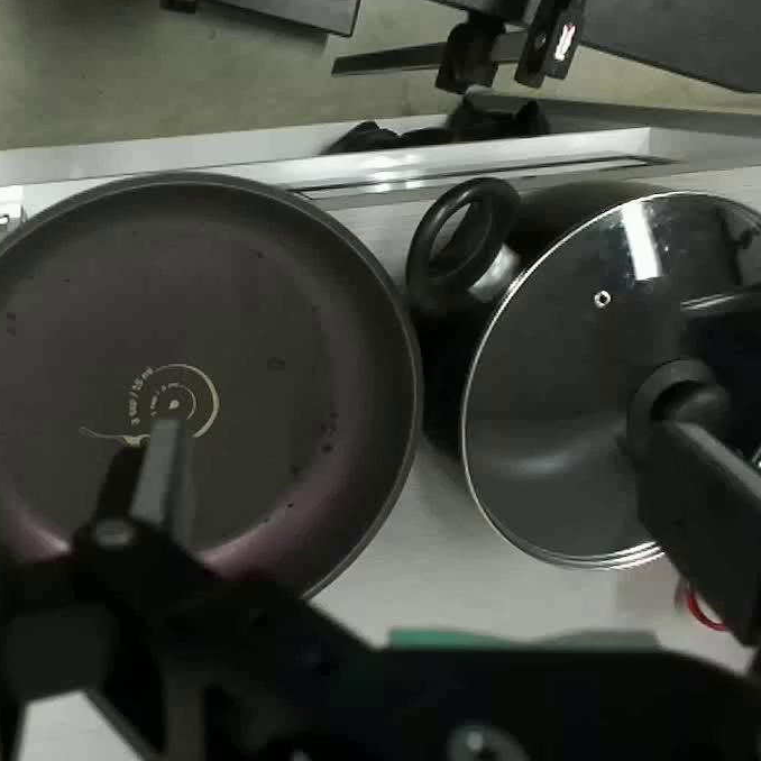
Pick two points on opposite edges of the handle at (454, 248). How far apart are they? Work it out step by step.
True size ~ 9.1 cm
Opposite edges: (423, 311), (490, 178)
Apparent size = sqrt((490 - 423)**2 + (311 - 178)**2) = 149 px
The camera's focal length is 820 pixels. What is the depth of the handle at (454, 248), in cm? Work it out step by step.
Depth = focal length * true size / apparent size = 820 * 9.1 / 149 = 50.1 cm
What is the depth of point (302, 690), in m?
0.082
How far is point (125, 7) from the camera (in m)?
1.414
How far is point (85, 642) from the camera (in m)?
0.113
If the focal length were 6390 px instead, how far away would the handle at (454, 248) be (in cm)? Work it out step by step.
Depth = focal length * true size / apparent size = 6390 * 9.1 / 149 = 390.3 cm
